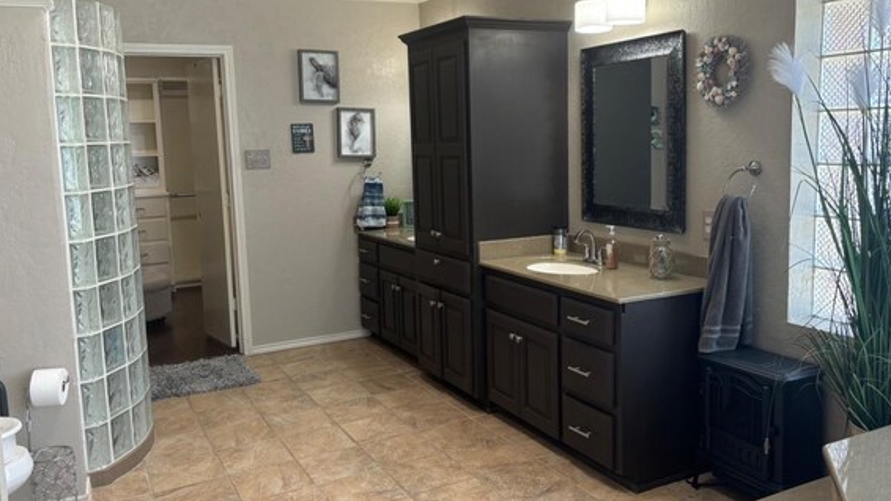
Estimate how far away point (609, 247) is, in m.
3.750
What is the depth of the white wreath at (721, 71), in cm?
314.6
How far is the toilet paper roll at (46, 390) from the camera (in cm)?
296.3
